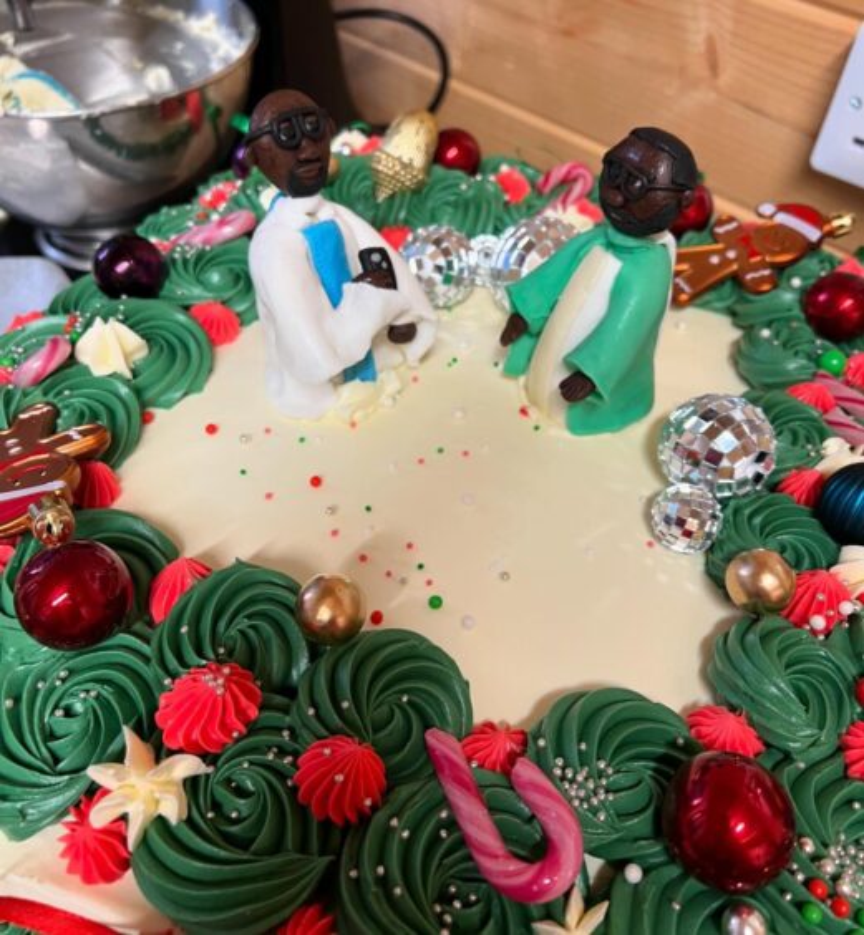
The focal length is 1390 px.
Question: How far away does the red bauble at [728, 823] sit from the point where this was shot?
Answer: 30.5cm

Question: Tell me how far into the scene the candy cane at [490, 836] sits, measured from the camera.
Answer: 31.2cm

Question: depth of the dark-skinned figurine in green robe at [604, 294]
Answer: 38.7cm

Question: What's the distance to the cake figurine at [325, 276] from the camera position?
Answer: 39.1cm

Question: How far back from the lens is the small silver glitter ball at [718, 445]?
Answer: 37.7cm

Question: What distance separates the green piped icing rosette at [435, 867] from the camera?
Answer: 31.7cm

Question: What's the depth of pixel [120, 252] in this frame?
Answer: 43.9cm

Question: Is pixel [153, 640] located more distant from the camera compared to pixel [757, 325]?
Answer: No

